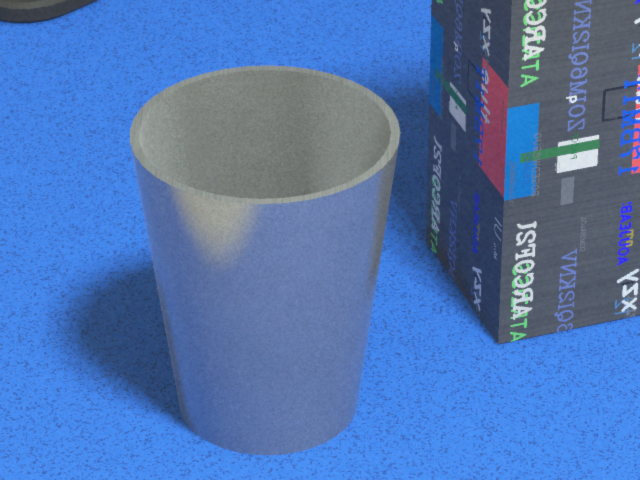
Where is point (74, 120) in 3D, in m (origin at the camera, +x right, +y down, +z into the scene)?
(-0.098, -0.048, 1.116)

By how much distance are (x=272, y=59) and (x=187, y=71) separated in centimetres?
3.6

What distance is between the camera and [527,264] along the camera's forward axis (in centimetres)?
97.0

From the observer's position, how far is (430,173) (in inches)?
40.17

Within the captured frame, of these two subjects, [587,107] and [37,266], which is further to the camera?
[37,266]

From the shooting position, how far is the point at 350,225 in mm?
881

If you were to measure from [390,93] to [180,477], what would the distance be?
26.3cm

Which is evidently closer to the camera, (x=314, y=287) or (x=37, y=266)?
(x=314, y=287)

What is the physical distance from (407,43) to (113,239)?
7.39 inches

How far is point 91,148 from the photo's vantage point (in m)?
1.098

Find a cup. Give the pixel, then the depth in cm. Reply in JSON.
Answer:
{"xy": [266, 263], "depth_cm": 87.8}

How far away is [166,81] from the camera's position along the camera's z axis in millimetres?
1142

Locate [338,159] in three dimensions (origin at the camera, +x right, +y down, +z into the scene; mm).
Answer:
(6, -27, 938)

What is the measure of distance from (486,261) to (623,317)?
56 millimetres

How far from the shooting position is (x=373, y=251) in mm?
903

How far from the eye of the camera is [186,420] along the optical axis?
94.5 cm

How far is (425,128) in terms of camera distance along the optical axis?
1110mm
